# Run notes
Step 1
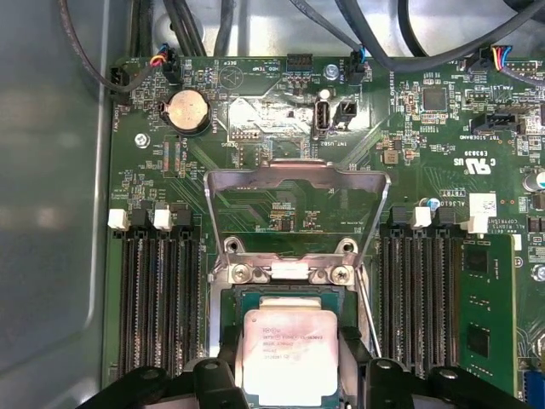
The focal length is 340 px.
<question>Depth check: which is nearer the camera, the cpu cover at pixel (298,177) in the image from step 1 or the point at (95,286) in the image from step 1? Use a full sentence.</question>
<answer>Comparing the cpu cover at pixel (298,177) in the image from step 1 with the point at (95,286) in the image from step 1, the nearer to the camera is the cpu cover at pixel (298,177) in the image from step 1.</answer>
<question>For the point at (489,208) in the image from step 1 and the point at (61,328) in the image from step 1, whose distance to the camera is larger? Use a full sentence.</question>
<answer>For the point at (489,208) in the image from step 1 versus the point at (61,328) in the image from step 1, the deeper object is the point at (489,208) in the image from step 1.</answer>
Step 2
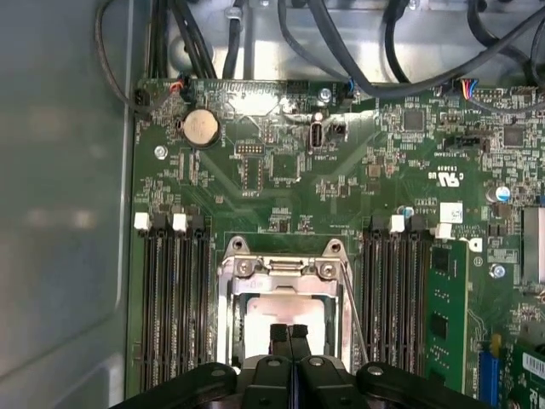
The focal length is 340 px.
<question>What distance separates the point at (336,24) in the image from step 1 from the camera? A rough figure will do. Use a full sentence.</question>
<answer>Measured from the camera, the point at (336,24) in the image from step 1 is 186 mm away.</answer>
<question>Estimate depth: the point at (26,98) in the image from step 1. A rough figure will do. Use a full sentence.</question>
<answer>The point at (26,98) in the image from step 1 has a depth from the camera of 115 mm.</answer>
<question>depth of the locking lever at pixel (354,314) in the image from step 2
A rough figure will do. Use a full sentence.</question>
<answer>The depth of the locking lever at pixel (354,314) in the image from step 2 is 190 mm.</answer>
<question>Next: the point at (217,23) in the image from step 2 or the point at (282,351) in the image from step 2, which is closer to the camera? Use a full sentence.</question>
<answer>Of the point at (217,23) in the image from step 2 and the point at (282,351) in the image from step 2, the one in front from the camera's view is the point at (282,351) in the image from step 2.</answer>
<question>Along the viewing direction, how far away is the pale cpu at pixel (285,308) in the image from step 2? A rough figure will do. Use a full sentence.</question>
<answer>Measured from the camera, the pale cpu at pixel (285,308) in the image from step 2 is 184 mm away.</answer>
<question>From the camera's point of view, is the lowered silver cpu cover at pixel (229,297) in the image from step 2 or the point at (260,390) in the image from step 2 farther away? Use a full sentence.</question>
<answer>Between the point at (260,390) in the image from step 2 and the lowered silver cpu cover at pixel (229,297) in the image from step 2, the more distant from the lens is the lowered silver cpu cover at pixel (229,297) in the image from step 2.</answer>
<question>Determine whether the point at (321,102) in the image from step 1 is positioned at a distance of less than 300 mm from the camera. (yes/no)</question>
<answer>yes</answer>
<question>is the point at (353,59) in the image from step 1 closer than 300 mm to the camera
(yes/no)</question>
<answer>yes</answer>
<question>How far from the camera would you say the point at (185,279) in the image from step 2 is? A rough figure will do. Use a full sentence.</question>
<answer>Along the camera's viewing axis, the point at (185,279) in the image from step 2 is 192 mm out.</answer>
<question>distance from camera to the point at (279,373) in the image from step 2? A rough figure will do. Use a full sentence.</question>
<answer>The distance from the camera to the point at (279,373) in the image from step 2 comes out to 106 mm.</answer>
